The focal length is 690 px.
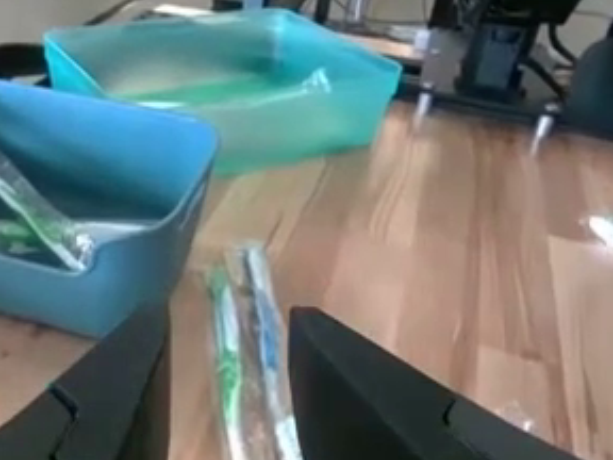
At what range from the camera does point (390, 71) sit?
59.2 cm

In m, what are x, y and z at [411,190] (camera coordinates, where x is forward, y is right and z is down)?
(0.554, 0.077, -0.030)

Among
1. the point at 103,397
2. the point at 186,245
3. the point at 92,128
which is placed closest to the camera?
the point at 103,397

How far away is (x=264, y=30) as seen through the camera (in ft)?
2.29

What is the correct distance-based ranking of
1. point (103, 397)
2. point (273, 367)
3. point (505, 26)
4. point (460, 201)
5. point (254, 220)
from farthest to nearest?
point (505, 26) > point (460, 201) > point (254, 220) > point (273, 367) > point (103, 397)

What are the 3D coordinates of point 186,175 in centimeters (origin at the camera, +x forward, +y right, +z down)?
(42.8, -7.6, -3.4)

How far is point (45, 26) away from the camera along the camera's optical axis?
3379 mm

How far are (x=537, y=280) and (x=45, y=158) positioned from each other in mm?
330

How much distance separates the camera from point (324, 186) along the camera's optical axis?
1.773ft

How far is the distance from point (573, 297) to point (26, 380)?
33.4 cm

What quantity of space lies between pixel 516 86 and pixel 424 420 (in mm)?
671

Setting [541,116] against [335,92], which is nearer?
[335,92]

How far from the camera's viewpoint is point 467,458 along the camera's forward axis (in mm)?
65

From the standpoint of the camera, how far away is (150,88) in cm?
63.8

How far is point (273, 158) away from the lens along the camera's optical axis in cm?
55.5

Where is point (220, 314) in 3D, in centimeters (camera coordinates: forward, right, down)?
(38.0, -4.8, 4.6)

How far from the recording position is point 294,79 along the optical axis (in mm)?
686

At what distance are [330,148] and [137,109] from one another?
0.21m

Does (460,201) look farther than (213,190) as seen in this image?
Yes

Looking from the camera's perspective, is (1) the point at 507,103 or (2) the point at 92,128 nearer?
(2) the point at 92,128

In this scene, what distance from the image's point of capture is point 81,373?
0.08 m

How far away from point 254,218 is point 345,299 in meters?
0.10
